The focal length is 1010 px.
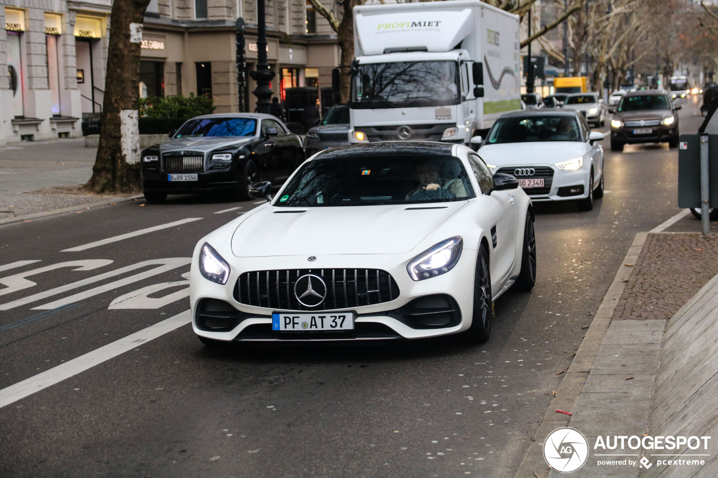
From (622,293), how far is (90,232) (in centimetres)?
831

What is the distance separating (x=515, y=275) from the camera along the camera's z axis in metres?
8.05

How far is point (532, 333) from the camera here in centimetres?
707

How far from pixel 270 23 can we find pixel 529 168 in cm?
3789

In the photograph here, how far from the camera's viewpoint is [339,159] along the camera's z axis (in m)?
7.86

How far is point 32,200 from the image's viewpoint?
1780cm

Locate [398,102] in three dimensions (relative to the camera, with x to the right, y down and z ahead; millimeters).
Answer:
(775, -2672, 19828)

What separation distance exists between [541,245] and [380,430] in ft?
22.5

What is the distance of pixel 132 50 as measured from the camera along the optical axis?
1941 cm

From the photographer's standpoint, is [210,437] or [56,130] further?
[56,130]

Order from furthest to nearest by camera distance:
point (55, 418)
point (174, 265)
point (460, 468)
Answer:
1. point (174, 265)
2. point (55, 418)
3. point (460, 468)

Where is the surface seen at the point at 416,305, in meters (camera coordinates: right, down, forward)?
(0.35, 0.41, 6.15)

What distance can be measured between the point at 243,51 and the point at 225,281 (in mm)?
21939

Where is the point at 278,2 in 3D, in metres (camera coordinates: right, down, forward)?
(-4.11, -12.08, 51.59)

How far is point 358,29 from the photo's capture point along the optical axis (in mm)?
20453

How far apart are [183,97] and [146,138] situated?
144 inches

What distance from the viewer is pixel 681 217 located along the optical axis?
13.7 meters

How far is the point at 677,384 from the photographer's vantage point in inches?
197

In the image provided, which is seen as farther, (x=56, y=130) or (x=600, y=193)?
(x=56, y=130)

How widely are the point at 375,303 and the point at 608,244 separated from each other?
6.00m

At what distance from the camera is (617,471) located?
416 cm

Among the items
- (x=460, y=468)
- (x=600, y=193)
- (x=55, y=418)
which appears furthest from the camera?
(x=600, y=193)

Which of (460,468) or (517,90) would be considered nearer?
(460,468)
